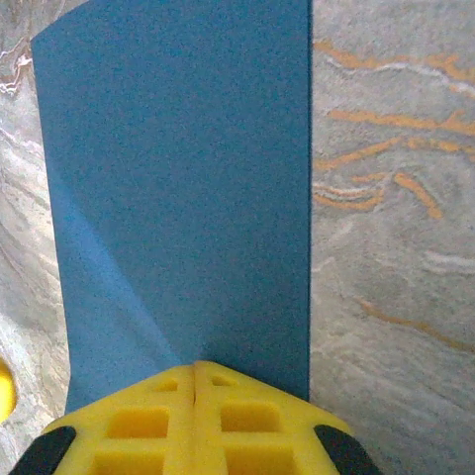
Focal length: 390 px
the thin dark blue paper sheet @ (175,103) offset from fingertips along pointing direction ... 21 millimeters
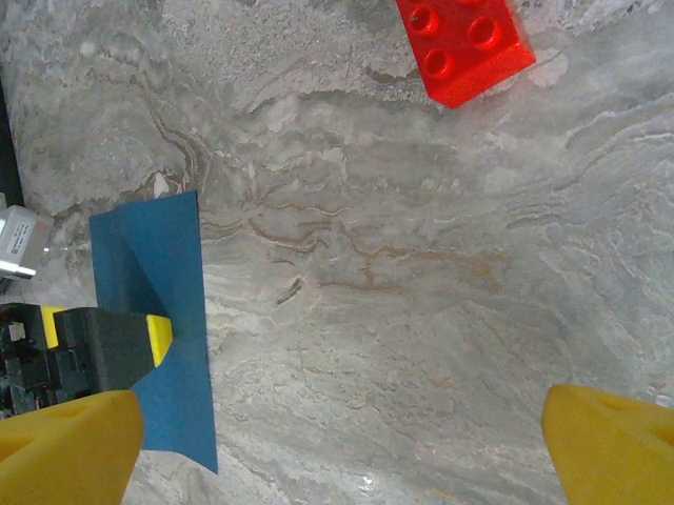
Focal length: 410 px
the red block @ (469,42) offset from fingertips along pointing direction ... 73 millimeters
